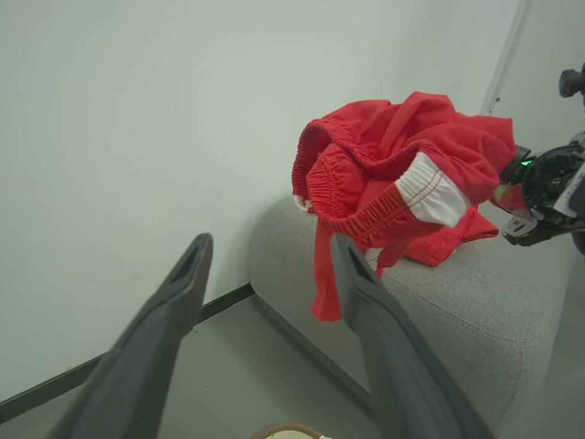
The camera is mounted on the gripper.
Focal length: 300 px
### How much greater is the camera distance to pixel (284, 202) than to the seat located at (467, 299) (centimeters)? Tell me briefly.
Close to 21.7 centimetres.

### Judging by depth only, is pixel (493, 344) nearer to the viewer than pixel (431, 207)? Answer yes or no.
no

### For this image, determine the depth of pixel (287, 321). I need it in centimeters. Tell me briefly.
64.5 centimetres, roughly.

### Given 43 centimetres, is pixel (466, 169) nearer the camera than that? Answer yes or no.
yes

